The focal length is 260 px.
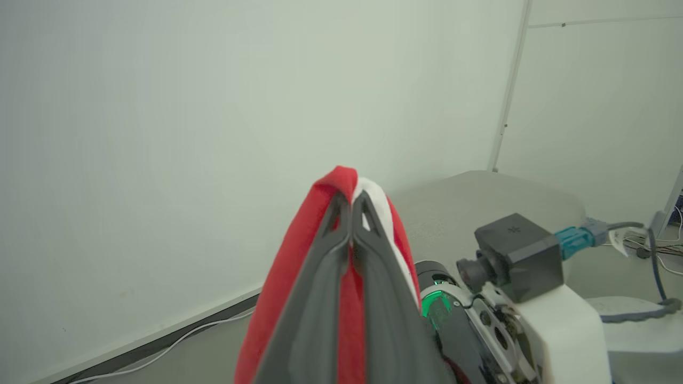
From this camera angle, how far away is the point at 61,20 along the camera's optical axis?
0.343m

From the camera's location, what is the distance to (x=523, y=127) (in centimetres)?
131.7

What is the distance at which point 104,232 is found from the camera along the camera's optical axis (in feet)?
1.526

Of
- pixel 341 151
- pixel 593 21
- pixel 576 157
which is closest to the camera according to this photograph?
pixel 341 151

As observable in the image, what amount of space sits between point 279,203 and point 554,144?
1.338 metres

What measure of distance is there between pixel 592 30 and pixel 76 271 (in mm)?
1821

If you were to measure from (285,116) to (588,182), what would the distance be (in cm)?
139.0

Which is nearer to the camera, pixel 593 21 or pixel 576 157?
pixel 593 21

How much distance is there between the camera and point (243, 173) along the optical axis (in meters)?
0.620

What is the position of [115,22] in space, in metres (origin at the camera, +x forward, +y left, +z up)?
(0.387, 0.352, 0.252)

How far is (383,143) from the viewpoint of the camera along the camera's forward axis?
918mm

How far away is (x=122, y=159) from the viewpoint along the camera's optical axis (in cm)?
45.2

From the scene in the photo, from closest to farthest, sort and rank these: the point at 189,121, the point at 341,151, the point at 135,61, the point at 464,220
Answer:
1. the point at 135,61
2. the point at 189,121
3. the point at 464,220
4. the point at 341,151

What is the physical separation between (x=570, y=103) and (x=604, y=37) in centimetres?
28.3

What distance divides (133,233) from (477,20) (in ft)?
4.501

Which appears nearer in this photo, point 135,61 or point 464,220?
point 135,61

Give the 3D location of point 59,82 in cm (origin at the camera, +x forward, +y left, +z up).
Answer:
(36.4, 42.0, 15.2)

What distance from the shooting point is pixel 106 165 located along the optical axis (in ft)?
1.439

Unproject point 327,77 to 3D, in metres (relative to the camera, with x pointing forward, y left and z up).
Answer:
(0.689, 0.037, 0.282)

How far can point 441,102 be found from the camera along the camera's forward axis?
108.2 centimetres

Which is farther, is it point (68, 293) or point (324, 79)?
point (324, 79)

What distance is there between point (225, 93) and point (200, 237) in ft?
1.071

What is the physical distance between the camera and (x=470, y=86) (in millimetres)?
1208
